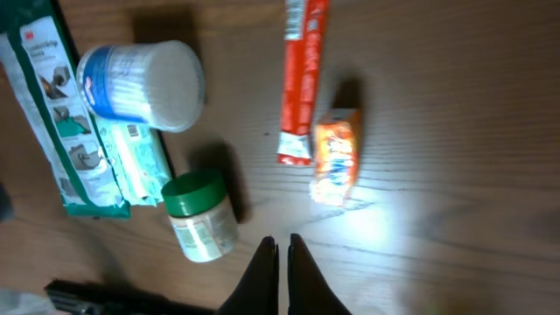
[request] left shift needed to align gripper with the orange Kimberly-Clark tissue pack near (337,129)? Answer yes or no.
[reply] no
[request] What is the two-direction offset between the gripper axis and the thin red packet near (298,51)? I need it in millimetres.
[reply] 17 millimetres right / 52 millimetres up
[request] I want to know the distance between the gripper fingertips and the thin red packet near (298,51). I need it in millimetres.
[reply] 191 millimetres
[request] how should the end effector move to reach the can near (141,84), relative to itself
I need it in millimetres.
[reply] 110 millimetres left / 30 millimetres up / 156 millimetres forward
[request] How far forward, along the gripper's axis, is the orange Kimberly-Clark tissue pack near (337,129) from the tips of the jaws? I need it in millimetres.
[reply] 131 millimetres
